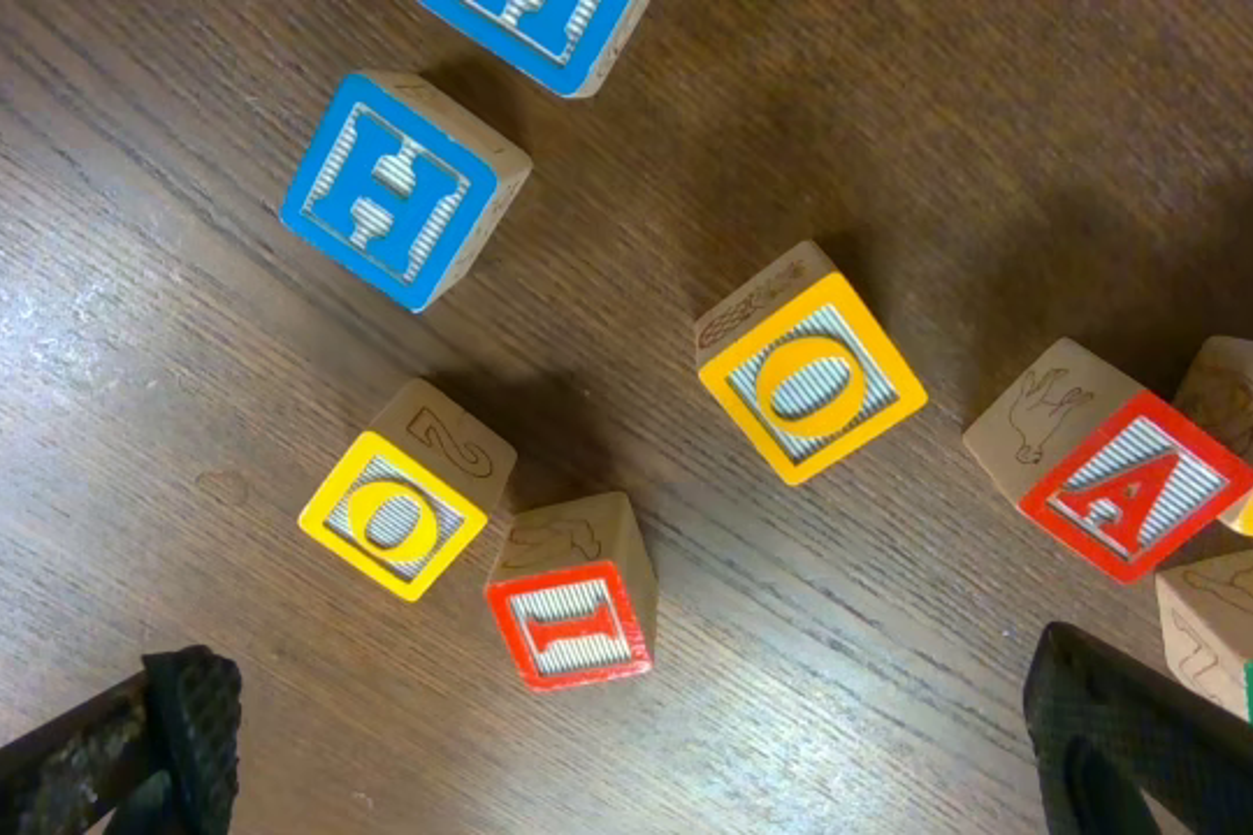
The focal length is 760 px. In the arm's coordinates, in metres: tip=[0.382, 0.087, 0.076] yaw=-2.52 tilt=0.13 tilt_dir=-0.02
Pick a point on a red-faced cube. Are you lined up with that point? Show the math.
Red-faced cube: pixel (574, 587)
Going straight down, the gripper lands at: (643, 432)
Gap right in the image ≈ -0.012 m
Gap up in the image ≈ -0.023 m
Image right, in the arm's axes = (cos(yaw), sin(yaw)) = (cos(-2.52), sin(-2.52)) = (-0.813, -0.582)
Image up, in the arm's axes = (-sin(yaw), cos(yaw)) = (0.582, -0.813)
Move = gap right × image right + gap up × image up = -0.012 × (-0.813, -0.582) + (-0.023) × (0.582, -0.813) = (-0.004, 0.026) m
Goal = tip + move = (0.382, 0.087) + (-0.004, 0.026) = (0.378, 0.113) m
Distance to move = √((-0.004)² + 0.026²) = 0.026 m
Lined up (within 0.02 m)? 0.026 ≥ 0.02, so no
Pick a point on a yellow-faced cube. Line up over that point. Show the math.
Yellow-faced cube: pixel (806, 374)
Going straight down, the gripper lands at: (643, 432)
Gap right in the image ≈ 0.029 m
Gap up in the image ≈ 0.026 m
Image right, in the arm's axes = (cos(yaw), sin(yaw)) = (cos(-2.52), sin(-2.52)) = (-0.813, -0.582)
Image up, in the arm's axes = (-sin(yaw), cos(yaw)) = (0.582, -0.813)
Move = gap right × image right + gap up × image up = 0.029 × (-0.813, -0.582) + 0.026 × (0.582, -0.813) = (-0.008, -0.038) m
Goal = tip + move = (0.382, 0.087) + (-0.008, -0.038) = (0.374, 0.049) m
Distance to move = √((-0.008)² + (-0.038)²) = 0.039 m
Lined up already (within 0.02 m)? 0.039 ≥ 0.02, so no
